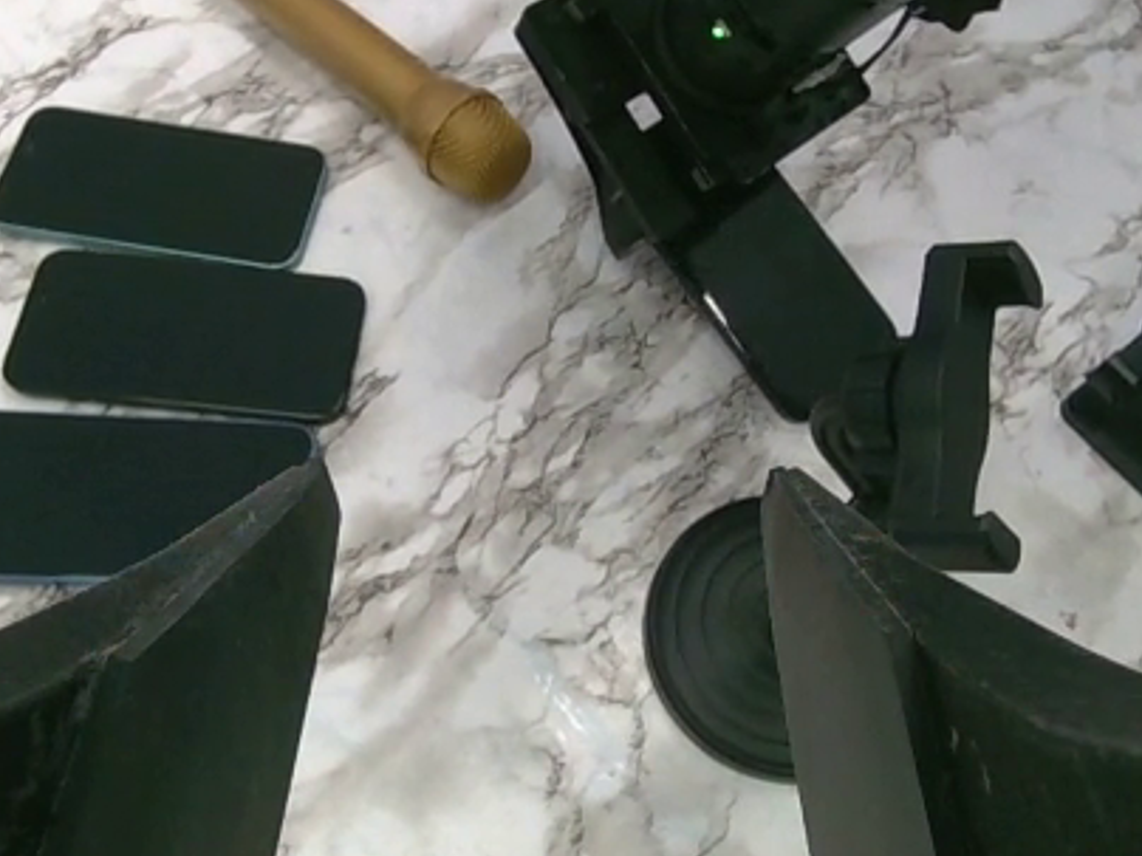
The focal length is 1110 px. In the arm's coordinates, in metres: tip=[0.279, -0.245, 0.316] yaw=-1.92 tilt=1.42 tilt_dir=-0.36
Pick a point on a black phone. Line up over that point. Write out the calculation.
Black phone: pixel (52, 498)
Spot straight below the gripper: (538, 827)
Offset right in the image ≈ -0.199 m
Offset up in the image ≈ 0.120 m
Image right, in the arm's axes = (cos(yaw), sin(yaw)) = (cos(-1.92), sin(-1.92)) = (-0.342, -0.940)
Image up, in the arm's axes = (-sin(yaw), cos(yaw)) = (0.940, -0.342)
Move = offset right · image right + offset up · image up = -0.199 · (-0.342, -0.940) + 0.120 · (0.940, -0.342) = (0.181, 0.146) m
Goal = tip + move = (0.279, -0.245) + (0.181, 0.146) = (0.460, -0.099) m
Length of the move = √(0.181² + 0.146²) = 0.233 m
Lined up before the move (within 0.02 m)? 0.233 ≥ 0.02, so no
